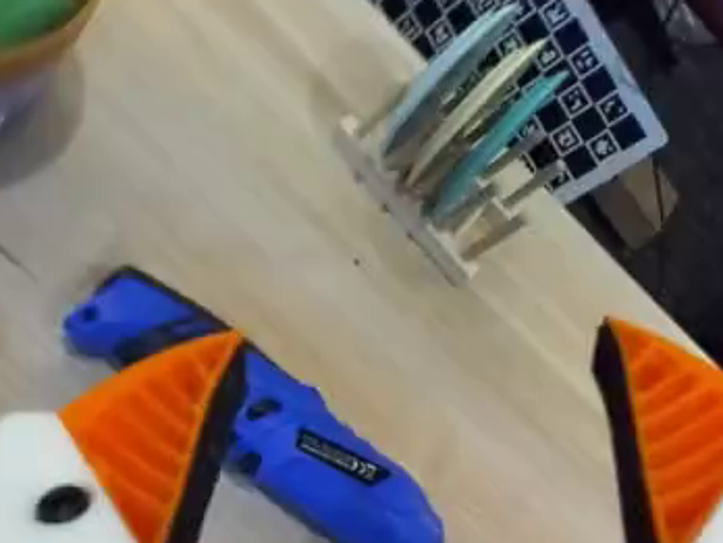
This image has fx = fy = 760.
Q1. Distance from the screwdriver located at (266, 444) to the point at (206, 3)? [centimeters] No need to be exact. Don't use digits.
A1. Twenty-seven centimetres

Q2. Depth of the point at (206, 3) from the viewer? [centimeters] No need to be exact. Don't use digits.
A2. Forty-six centimetres

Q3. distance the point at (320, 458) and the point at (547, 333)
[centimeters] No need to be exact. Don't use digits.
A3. Twenty-four centimetres

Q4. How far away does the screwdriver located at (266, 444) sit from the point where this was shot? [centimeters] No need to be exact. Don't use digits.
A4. Thirty-four centimetres

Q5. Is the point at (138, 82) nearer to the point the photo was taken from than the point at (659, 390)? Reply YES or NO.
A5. NO

